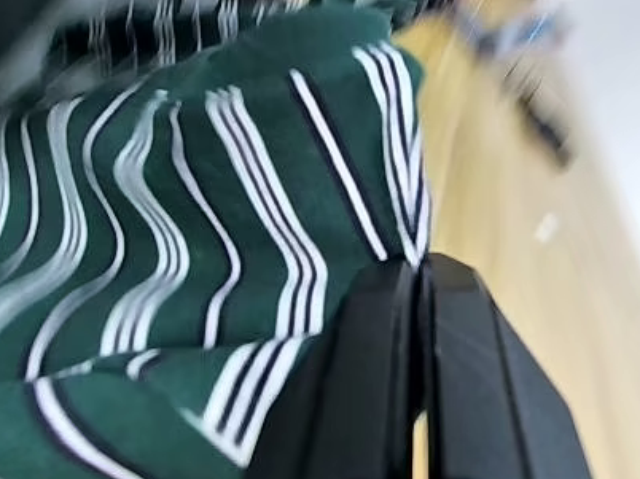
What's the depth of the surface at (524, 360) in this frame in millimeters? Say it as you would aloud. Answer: Sixty-six millimetres
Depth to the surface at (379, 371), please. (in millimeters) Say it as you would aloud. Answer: Sixty-five millimetres
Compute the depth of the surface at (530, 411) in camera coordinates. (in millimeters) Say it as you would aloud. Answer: Sixty millimetres
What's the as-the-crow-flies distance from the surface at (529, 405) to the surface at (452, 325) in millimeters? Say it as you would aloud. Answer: Fifteen millimetres
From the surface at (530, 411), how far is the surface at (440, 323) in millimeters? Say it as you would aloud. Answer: Seventeen millimetres
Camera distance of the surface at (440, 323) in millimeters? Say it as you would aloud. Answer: Seventy millimetres
